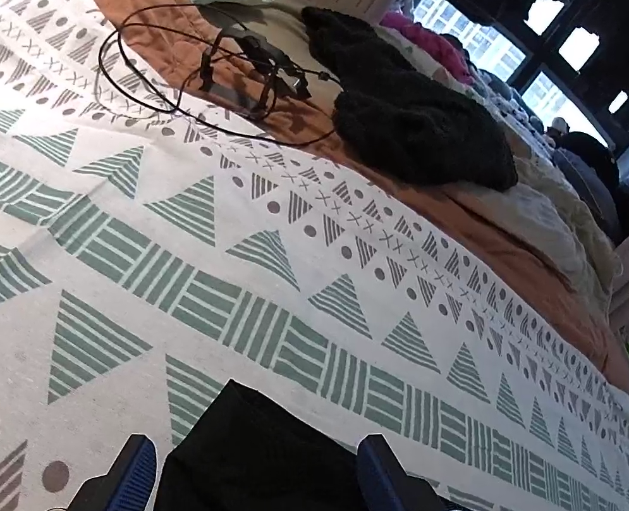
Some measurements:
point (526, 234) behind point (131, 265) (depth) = 19.1 inches
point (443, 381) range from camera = 14.3 inches
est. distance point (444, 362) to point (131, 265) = 12.6 inches
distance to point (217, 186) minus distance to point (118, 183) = 2.2 inches
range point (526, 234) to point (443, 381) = 21.2 inches
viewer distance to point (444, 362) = 15.3 inches
